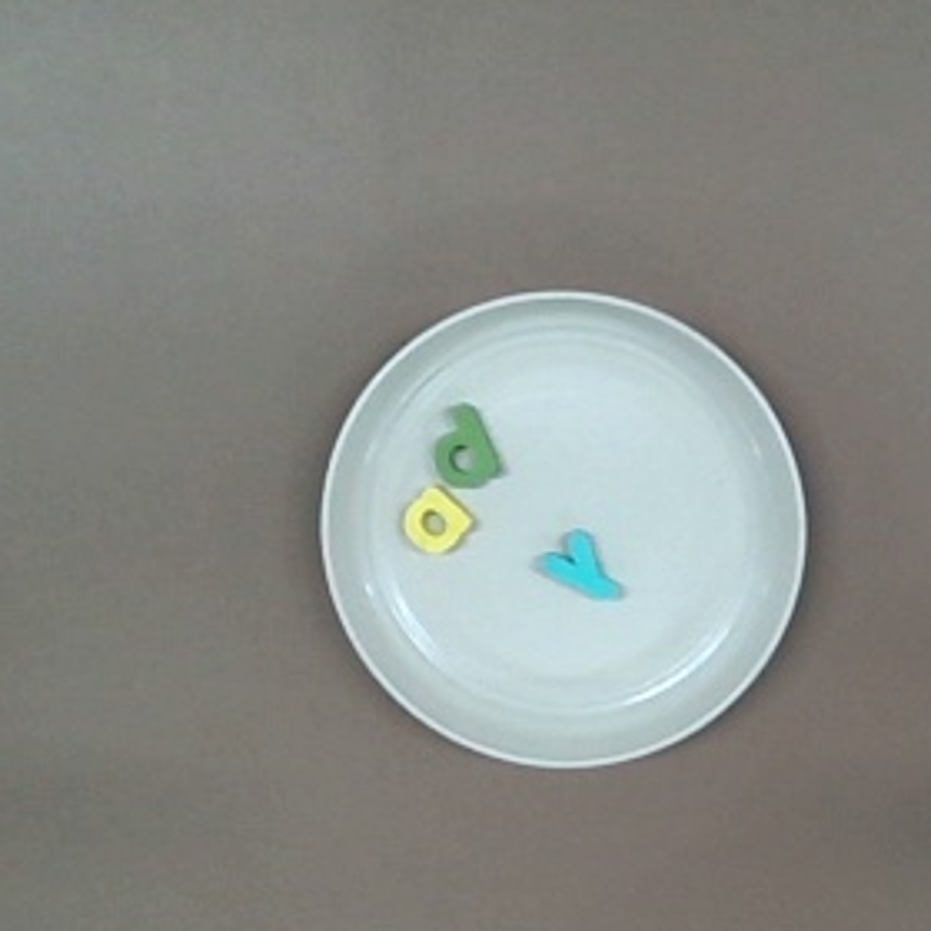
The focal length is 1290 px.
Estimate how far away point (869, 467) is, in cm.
54.5
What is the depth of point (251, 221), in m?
0.522
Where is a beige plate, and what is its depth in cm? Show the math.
Pixel: (653, 693)
Opposite edges: (320, 530), (809, 530)
Apparent size = 809 - 320 = 489 px
Actual size ~ 20.0 cm
Distance = focal length * actual size / apparent size = 1290 * 20.0 / 489 = 52.8 cm
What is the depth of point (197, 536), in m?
0.552
